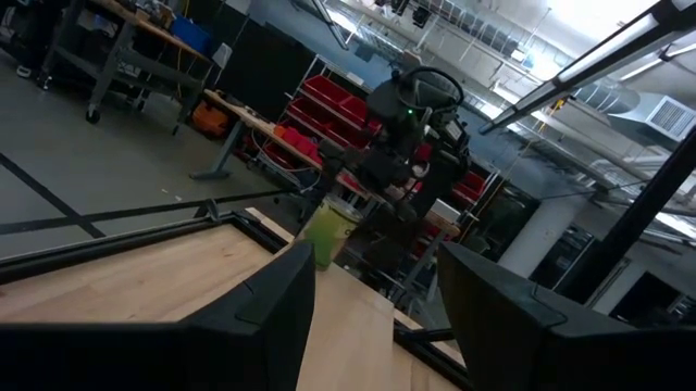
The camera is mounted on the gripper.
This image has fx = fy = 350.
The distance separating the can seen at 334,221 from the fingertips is 38.7 cm.
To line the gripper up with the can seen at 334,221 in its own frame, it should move 3.4 cm to the left and 14.3 cm down.
